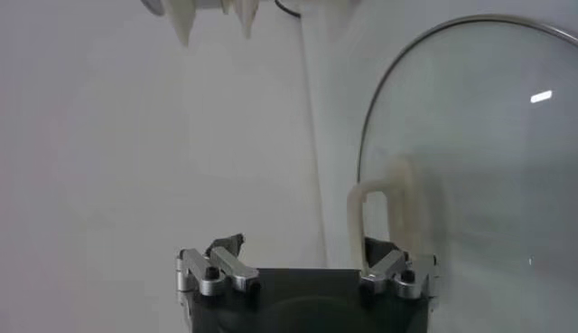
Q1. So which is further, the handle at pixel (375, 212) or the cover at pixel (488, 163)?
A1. The handle

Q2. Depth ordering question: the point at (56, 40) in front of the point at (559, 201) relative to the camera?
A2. No

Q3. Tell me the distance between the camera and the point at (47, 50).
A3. 53.7 cm

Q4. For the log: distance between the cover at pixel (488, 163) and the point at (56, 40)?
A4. 69.4 cm

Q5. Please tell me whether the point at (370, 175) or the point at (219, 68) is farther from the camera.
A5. The point at (219, 68)

